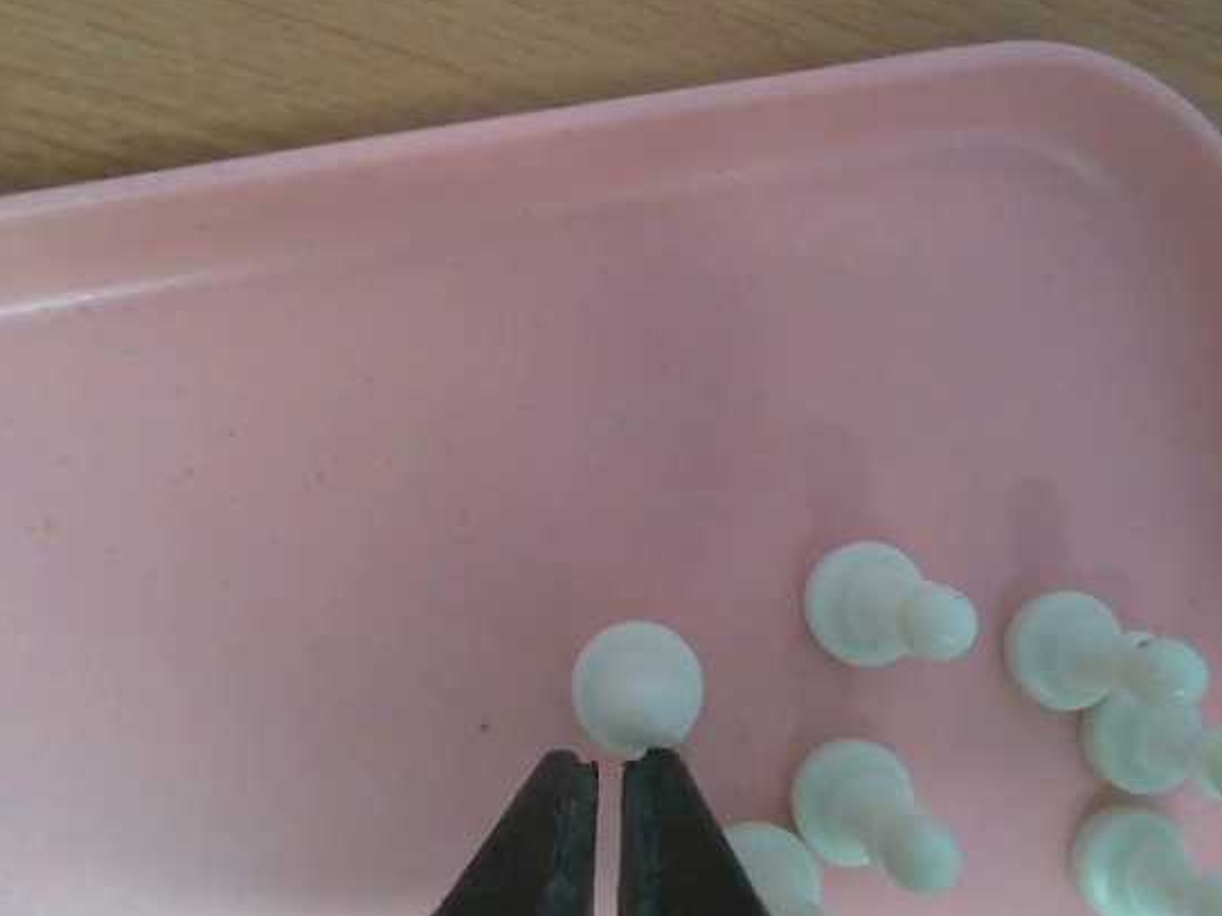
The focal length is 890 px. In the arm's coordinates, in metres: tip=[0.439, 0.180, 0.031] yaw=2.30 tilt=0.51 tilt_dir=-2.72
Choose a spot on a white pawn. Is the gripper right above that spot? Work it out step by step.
White pawn: at (1135, 874)
Going straight down, the gripper lands at: (602, 769)
Error right in the picture ≈ 0.070 m
Error up in the picture ≈ -0.016 m
Picture right, in the arm's axes = (cos(yaw), sin(yaw)) = (cos(2.30), sin(2.30)) = (-0.666, 0.746)
Picture up, in the arm's axes = (-sin(yaw), cos(yaw)) = (-0.746, -0.666)
Move = error right * picture right + error up * picture up = 0.070 * (-0.666, 0.746) + (-0.016) * (-0.746, -0.666) = (-0.035, 0.063) m
Target = tip + move = (0.439, 0.180) + (-0.035, 0.063) = (0.404, 0.243) m
Distance to move = sqrt((-0.035)^2 + 0.063^2) = 0.072 m
Lined up (within 0.02 m)? 0.072 >= 0.02, so no
